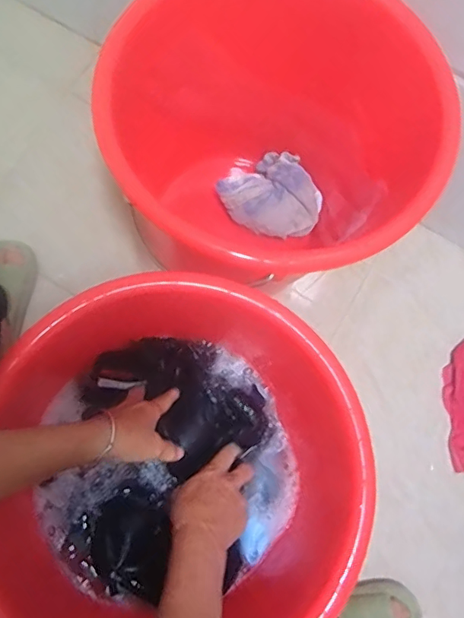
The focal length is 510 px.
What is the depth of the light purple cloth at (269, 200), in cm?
78.0
